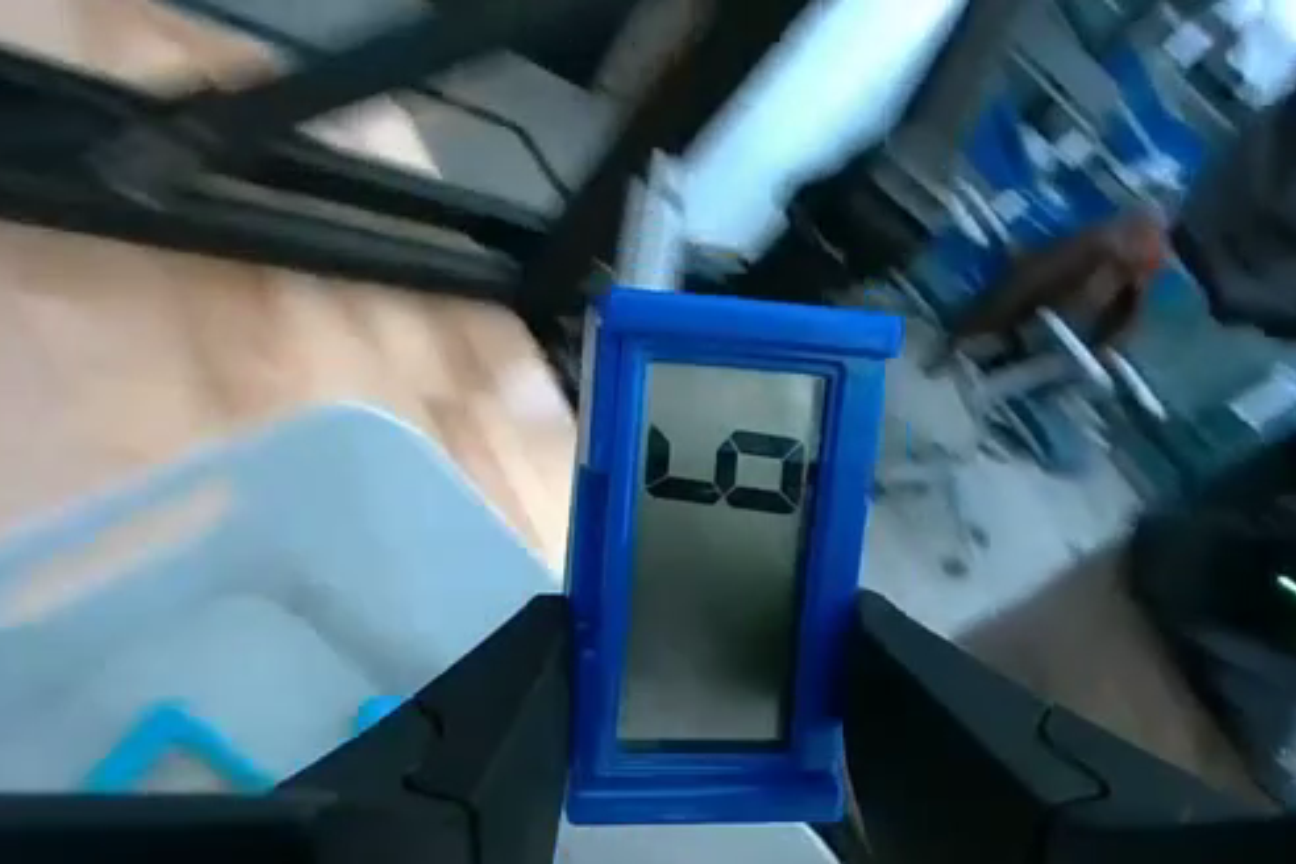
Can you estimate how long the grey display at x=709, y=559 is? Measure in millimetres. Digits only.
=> 43
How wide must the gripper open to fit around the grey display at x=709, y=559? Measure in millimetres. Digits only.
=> 19
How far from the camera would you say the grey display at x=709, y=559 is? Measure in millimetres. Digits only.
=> 98
